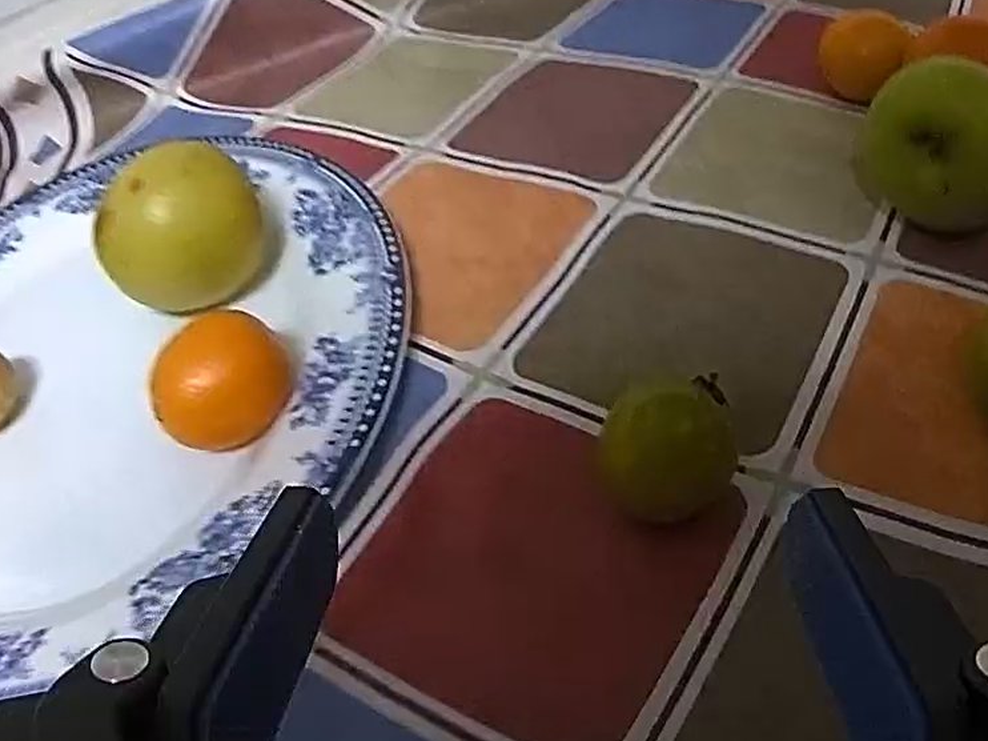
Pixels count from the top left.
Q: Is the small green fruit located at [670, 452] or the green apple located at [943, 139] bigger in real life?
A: the green apple
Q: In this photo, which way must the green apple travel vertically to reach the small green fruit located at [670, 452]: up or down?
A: down
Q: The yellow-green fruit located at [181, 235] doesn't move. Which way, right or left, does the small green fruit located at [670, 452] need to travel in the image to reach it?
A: left
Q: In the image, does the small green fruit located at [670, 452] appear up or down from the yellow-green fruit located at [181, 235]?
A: down
